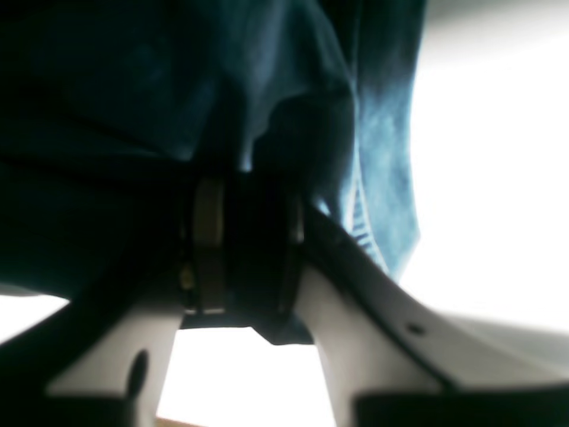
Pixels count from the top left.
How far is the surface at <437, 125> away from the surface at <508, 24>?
4 centimetres

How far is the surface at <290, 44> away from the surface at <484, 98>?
7 centimetres

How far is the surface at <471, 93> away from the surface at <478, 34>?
2 centimetres

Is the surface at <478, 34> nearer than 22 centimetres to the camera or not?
Yes

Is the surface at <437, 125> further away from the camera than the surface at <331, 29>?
Yes

